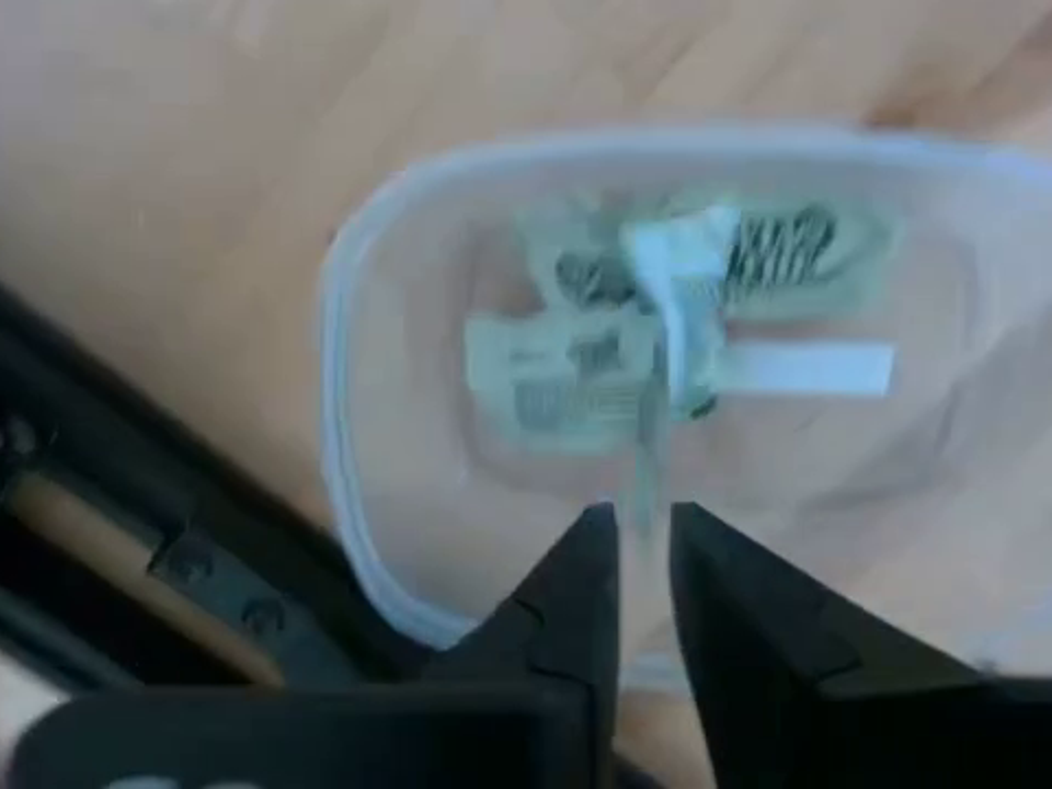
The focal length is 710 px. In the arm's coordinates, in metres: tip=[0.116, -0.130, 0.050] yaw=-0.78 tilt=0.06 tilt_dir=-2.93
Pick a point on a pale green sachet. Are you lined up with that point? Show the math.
Pale green sachet: pixel (649, 329)
Where the gripper would land: (626, 399)
Error right in the picture: about 0.004 m
Error up in the picture: about 0.018 m
Picture right, in the arm's axes = (cos(yaw), sin(yaw)) = (cos(-0.78), sin(-0.78)) = (0.711, -0.703)
Picture up, in the arm's axes = (-sin(yaw), cos(yaw)) = (0.703, 0.711)
Move = error right * picture right + error up * picture up = 0.004 * (0.711, -0.703) + 0.018 * (0.703, 0.711) = (0.015, 0.010) m
Target = tip + move = (0.116, -0.130) + (0.015, 0.010) = (0.131, -0.120) m
Length of the move = sqrt(0.015^2 + 0.010^2) = 0.018 m
Lined up (within 0.02 m)? 0.018 < 0.02, so yes
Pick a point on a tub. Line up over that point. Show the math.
Tub: pixel (391, 527)
Where the gripper would land: (626, 399)
Error right in the picture: about -0.060 m
Error up in the picture: about -0.039 m
Picture right, in the arm's axes = (cos(yaw), sin(yaw)) = (cos(-0.78), sin(-0.78)) = (0.711, -0.703)
Picture up, in the arm's axes = (-sin(yaw), cos(yaw)) = (0.703, 0.711)
Move = error right * picture right + error up * picture up = -0.060 * (0.711, -0.703) + (-0.039) * (0.703, 0.711) = (-0.070, 0.014) m
Target = tip + move = (0.116, -0.130) + (-0.070, 0.014) = (0.046, -0.116) m
Length of the move = sqrt((-0.070)^2 + 0.014^2) = 0.071 m
Lined up before the move (within 0.02 m)? 0.071 >= 0.02, so no
